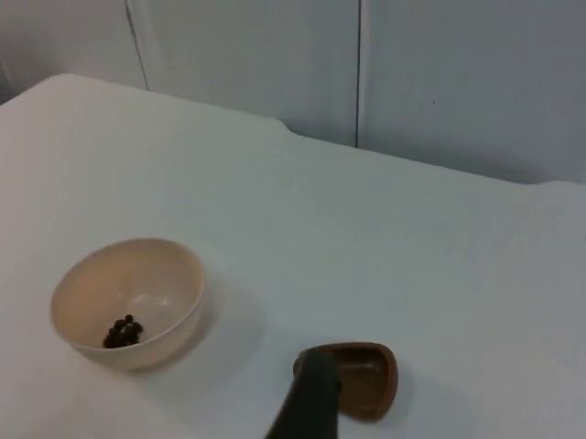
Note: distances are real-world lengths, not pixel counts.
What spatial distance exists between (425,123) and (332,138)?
15.1 centimetres

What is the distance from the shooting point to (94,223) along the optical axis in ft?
2.363

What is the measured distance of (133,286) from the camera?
603 millimetres

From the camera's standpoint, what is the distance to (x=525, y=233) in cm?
66.6

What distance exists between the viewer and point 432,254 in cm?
64.7

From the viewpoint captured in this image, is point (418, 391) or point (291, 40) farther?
point (291, 40)

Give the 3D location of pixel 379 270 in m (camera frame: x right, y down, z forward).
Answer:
(0.099, 0.040, 0.632)

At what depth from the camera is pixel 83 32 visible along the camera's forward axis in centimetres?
96.4

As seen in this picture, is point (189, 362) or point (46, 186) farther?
point (46, 186)

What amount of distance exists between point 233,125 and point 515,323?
0.528 metres

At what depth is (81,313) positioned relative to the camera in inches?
22.02

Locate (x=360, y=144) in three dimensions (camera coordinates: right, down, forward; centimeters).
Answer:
(10.4, -13.8, 84.9)

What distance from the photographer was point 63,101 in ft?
3.220

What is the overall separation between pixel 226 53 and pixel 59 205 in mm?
335

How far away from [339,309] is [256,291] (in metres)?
0.094

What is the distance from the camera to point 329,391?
3.80 inches

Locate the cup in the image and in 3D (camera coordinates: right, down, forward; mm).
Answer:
[362, 377], at (65, 132, 519)

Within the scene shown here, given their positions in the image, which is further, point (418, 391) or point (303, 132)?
point (303, 132)
